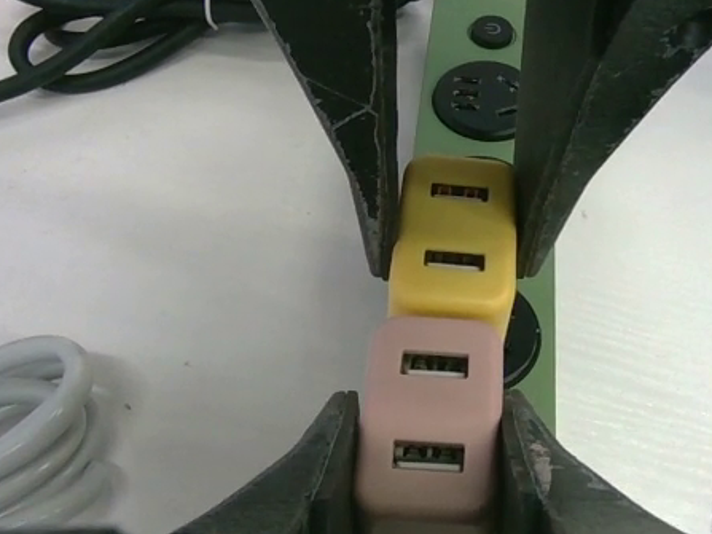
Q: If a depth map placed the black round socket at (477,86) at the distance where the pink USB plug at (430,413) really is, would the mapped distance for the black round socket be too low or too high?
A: too low
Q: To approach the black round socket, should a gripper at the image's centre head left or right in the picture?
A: right
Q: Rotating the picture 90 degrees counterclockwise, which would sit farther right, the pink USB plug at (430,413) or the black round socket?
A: the pink USB plug
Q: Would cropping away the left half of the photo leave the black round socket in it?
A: yes
